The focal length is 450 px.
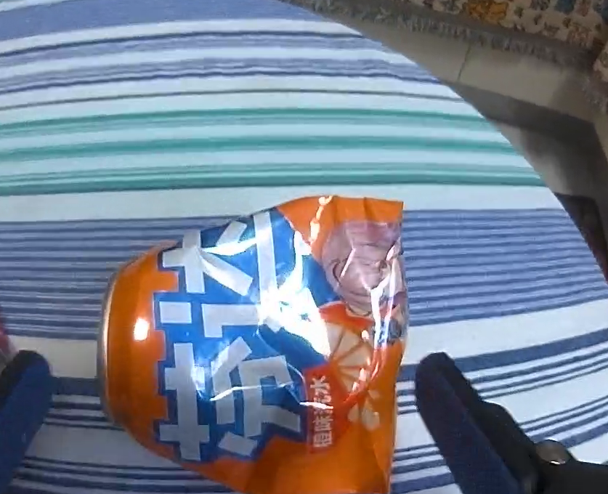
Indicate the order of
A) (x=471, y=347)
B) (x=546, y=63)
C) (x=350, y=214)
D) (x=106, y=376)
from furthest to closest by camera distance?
1. (x=546, y=63)
2. (x=471, y=347)
3. (x=350, y=214)
4. (x=106, y=376)

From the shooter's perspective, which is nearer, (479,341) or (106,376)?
(106,376)

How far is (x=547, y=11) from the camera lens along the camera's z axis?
0.61 m

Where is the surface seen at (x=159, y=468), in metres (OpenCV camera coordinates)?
(-0.044, 0.072, 0.126)

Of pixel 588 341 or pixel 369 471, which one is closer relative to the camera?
pixel 369 471

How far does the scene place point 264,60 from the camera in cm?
22.2

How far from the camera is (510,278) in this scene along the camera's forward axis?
6.73 inches

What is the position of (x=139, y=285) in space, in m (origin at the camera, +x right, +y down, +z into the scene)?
(-0.037, 0.009, 0.098)

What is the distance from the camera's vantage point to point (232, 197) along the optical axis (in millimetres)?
173

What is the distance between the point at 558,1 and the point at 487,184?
2.134 ft

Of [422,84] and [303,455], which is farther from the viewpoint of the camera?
[422,84]

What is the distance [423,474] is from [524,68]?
83.5 centimetres

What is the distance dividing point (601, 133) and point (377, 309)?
938 millimetres

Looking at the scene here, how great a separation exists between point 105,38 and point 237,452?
0.23m

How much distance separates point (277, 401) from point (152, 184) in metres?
0.11

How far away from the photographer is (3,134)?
0.18 meters

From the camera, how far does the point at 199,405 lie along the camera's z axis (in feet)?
0.31

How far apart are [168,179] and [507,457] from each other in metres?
0.15

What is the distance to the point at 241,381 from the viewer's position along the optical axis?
3.78 inches

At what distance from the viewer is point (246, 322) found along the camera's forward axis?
0.10 meters

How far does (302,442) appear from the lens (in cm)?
9.8

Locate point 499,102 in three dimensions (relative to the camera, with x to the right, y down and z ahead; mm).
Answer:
(410, -287, 833)

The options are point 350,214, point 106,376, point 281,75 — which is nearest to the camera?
point 106,376
